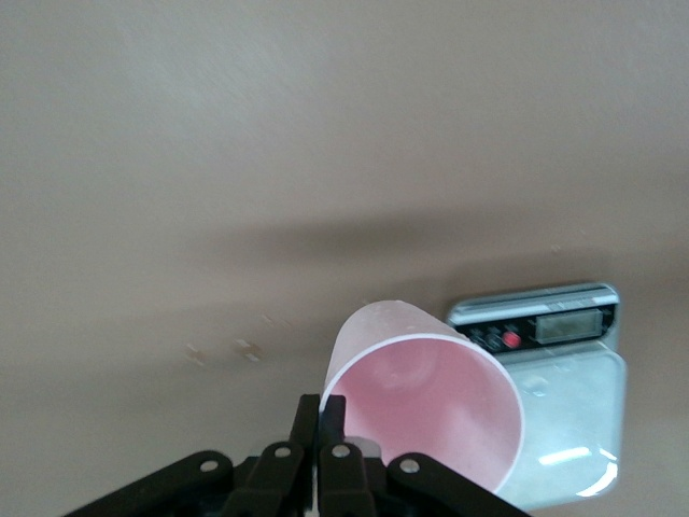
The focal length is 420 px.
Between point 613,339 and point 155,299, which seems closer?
point 155,299

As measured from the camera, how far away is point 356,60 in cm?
28.6

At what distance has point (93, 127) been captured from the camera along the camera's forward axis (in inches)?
10.90

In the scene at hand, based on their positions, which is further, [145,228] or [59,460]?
[59,460]

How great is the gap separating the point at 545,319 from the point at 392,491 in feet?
0.90

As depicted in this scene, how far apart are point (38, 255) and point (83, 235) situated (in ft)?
0.12

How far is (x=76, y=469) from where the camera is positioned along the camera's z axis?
342 mm

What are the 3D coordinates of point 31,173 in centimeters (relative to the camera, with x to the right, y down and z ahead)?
(-21.4, -6.0, 28.0)

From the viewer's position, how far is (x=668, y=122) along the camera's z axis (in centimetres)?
32.5

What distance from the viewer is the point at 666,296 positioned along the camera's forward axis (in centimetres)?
36.7

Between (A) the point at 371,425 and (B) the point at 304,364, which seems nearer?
(A) the point at 371,425

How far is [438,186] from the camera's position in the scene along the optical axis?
316 mm

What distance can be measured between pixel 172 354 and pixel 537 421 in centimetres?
30.0

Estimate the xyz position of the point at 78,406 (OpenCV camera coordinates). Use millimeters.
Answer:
(-214, 114, 327)

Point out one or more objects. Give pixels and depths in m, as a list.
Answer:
- cup (425, 405): 0.217 m
- scale (559, 371): 0.333 m

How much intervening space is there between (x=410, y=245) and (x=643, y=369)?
26.0 centimetres

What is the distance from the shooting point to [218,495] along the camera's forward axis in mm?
106

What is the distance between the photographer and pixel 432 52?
290 mm
